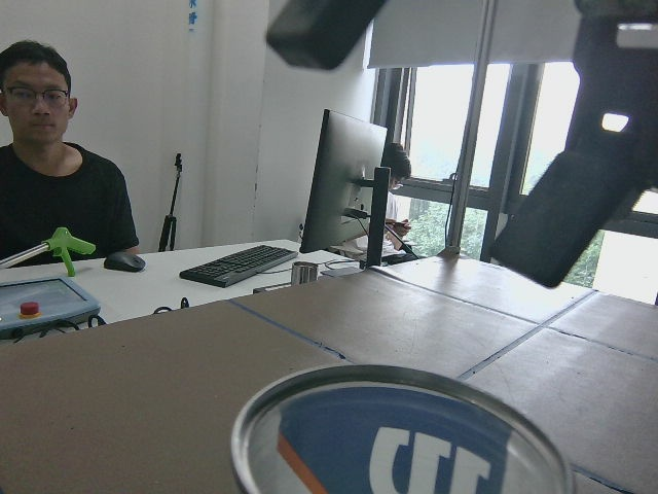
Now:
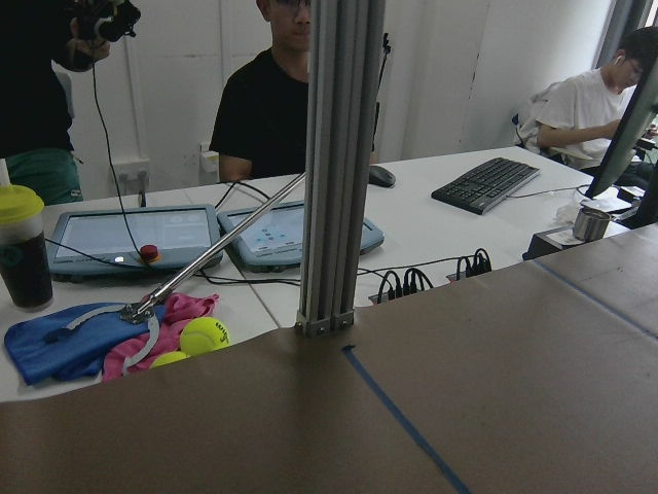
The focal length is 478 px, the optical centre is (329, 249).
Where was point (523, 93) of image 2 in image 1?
[304, 202]
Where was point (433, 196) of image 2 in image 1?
[181, 275]
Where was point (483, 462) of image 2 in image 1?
[56, 457]
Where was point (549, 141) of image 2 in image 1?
hidden
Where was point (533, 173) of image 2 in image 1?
[289, 255]
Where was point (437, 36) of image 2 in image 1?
[220, 155]
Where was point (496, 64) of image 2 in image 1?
[274, 178]
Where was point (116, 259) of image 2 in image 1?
out of view
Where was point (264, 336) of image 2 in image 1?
out of view
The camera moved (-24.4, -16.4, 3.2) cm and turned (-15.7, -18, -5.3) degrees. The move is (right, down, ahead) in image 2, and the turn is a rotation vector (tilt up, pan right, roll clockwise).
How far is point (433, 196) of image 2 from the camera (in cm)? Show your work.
In image 1: (181, 275)
Lens distortion: small
Corrected for the turn = (181, 275) rotated by (15.7, 18, 5.3) degrees = (339, 136)
Shift in x = 339 - 433 = -94 px
Pixels from centre = 339 - 329 = 10 px
Depth = (focal length * move right - pixels from centre * move ahead) / shift = (478 * (-24.4) - 10 * 3.2) / (-94) = (-11663.2 - 32) / (-94) = -11695.2 / (-94) = 124.4 cm
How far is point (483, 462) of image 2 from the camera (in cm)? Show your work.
In image 1: (56, 457)
Lens distortion: small
Corrected for the turn = (56, 457) rotated by (15.7, 18, 5.3) degrees = (232, 285)
Shift in x = 232 - 483 = -251 px
Pixels from centre = 232 - 329 = -97 px
Depth = (focal length * move right - pixels from centre * move ahead) / shift = (478 * (-24.4) - (-97) * 3.2) / (-251) = (-11663.2 - (-310.4)) / (-251) = -11352.8 / (-251) = 45.2 cm
